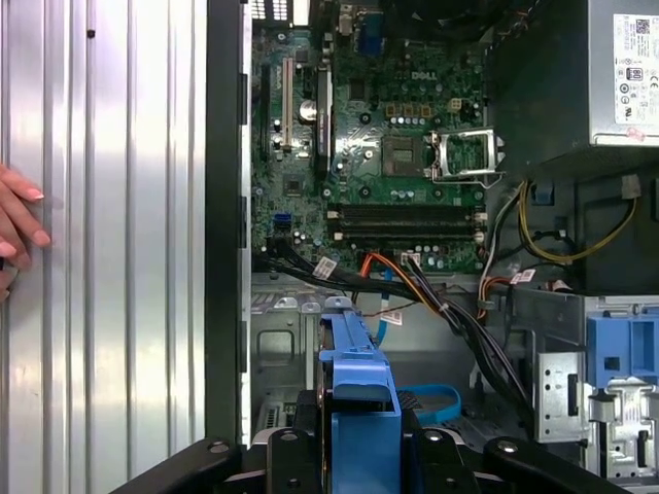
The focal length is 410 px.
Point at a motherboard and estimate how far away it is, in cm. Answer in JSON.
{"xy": [372, 143], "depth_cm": 41.5}
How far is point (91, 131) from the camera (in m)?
0.410
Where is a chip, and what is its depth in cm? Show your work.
Location: (402, 151)
Opposite edges: (383, 156), (422, 156)
Span in pixels = 422 − 383 = 39 px
Real span ≈ 4.0 cm
Distance from the camera = focal length × real span / span in pixels = 410 × 4.0 / 39 = 42.1 cm
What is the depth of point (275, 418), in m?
0.379
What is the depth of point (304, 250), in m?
0.404
